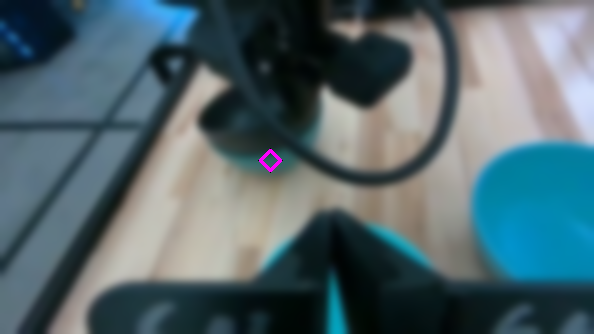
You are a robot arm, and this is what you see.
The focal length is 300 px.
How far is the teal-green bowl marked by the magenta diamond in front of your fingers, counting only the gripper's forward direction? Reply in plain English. I'd say 24.0 cm.
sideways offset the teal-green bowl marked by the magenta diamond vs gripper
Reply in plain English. Best guess: 4.5 cm left.
